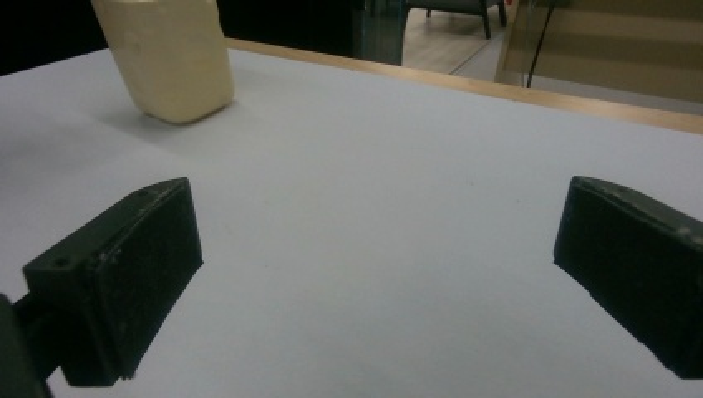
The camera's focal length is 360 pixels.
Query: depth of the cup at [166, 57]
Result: 0.308 meters
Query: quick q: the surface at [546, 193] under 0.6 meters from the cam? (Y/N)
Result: Y
